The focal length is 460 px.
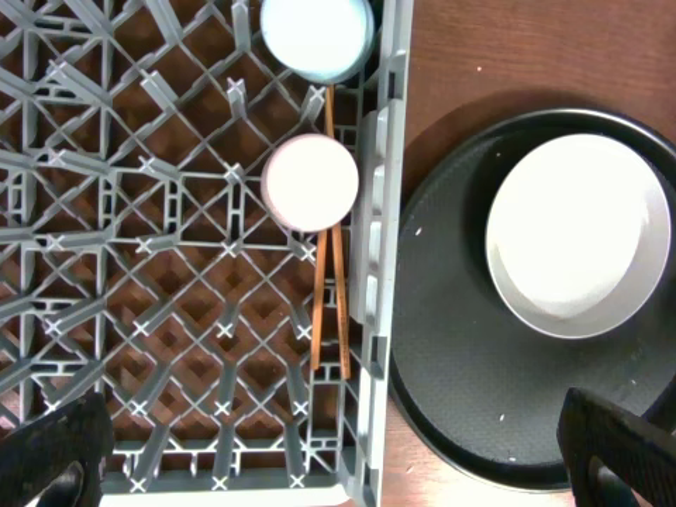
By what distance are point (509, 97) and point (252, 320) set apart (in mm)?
307

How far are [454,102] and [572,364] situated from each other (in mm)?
278

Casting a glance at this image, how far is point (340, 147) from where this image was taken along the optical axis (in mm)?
285

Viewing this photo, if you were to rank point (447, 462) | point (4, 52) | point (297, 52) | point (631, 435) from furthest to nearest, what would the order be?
1. point (447, 462)
2. point (4, 52)
3. point (297, 52)
4. point (631, 435)

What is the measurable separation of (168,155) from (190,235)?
0.068 metres

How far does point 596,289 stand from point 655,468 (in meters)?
0.428

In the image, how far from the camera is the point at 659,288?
17.92 inches

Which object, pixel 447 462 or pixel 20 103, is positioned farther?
pixel 447 462

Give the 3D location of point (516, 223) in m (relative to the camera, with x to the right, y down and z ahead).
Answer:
(0.165, -0.028, 0.423)

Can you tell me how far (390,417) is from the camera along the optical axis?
0.425 metres

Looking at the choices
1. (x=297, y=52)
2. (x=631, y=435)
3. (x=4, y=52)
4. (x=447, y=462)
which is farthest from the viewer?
(x=447, y=462)

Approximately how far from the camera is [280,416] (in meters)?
0.392

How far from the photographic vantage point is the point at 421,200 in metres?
0.403

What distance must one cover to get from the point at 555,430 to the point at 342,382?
22.7 centimetres

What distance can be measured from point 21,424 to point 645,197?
0.585 meters

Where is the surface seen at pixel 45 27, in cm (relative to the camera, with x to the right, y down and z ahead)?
(-22.3, -17.2, 34.6)

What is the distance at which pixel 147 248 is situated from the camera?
0.351 m

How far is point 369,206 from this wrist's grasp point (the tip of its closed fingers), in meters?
0.257

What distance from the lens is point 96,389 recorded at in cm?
36.3

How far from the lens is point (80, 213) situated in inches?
14.17

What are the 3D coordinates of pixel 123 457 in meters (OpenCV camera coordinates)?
(-0.176, 0.167, 0.373)

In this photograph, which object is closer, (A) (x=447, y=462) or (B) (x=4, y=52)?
(B) (x=4, y=52)

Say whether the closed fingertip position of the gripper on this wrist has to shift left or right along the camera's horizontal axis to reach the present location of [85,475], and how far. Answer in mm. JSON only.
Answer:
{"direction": "left", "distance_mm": 47}

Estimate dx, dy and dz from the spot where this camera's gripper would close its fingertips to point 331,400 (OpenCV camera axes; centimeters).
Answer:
(-0.5, 9.7, 31.0)

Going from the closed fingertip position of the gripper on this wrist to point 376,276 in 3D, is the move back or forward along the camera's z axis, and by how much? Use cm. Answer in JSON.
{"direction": "forward", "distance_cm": 23.6}

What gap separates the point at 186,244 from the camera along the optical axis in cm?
37.0

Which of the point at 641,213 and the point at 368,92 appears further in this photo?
the point at 641,213
